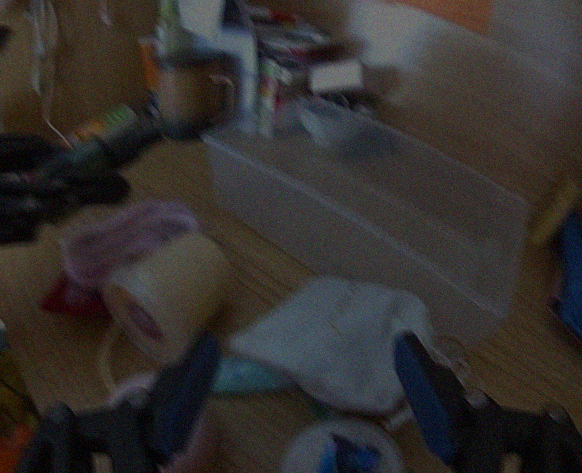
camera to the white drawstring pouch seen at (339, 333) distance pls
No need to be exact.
13 cm
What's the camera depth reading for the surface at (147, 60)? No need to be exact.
40 cm
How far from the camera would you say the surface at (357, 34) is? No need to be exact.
35 cm
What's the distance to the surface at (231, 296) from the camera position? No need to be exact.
22 cm
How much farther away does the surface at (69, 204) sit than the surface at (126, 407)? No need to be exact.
7 cm
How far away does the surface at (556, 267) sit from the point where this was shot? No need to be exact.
27 cm
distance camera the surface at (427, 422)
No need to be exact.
7 cm
